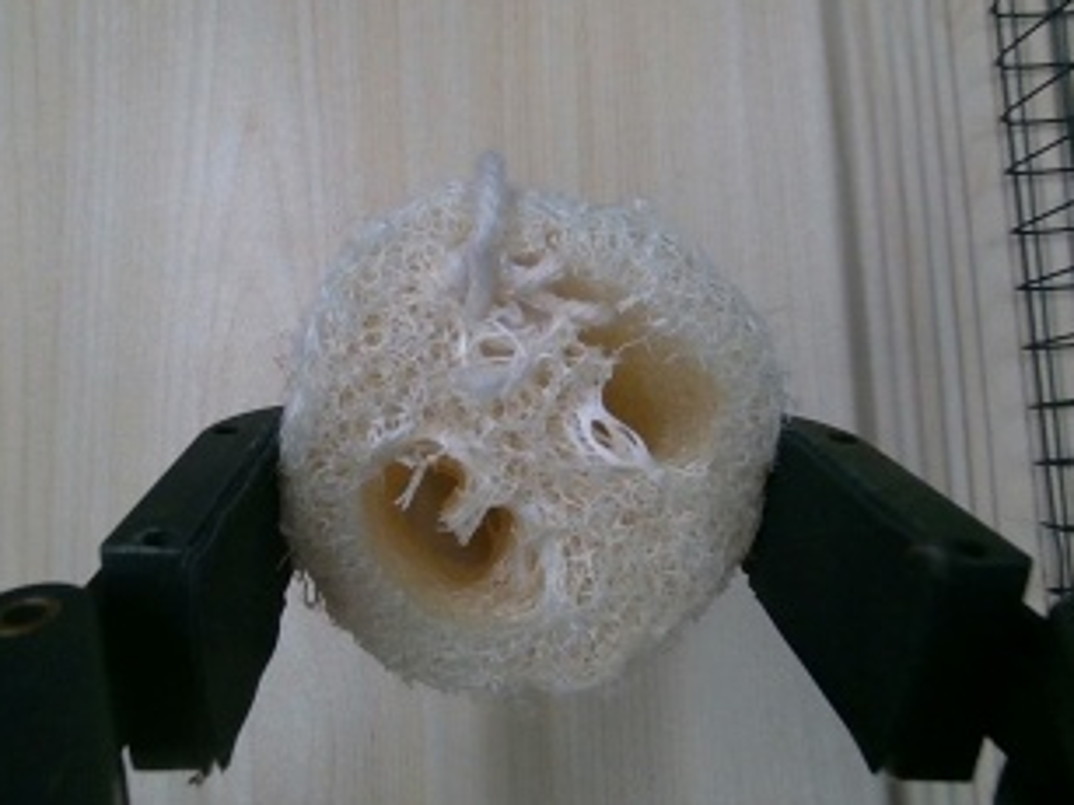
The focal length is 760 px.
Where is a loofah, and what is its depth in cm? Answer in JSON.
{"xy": [533, 411], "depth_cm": 8.2}
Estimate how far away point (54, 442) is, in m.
0.183
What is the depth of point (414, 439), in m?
0.082
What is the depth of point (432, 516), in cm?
8.6
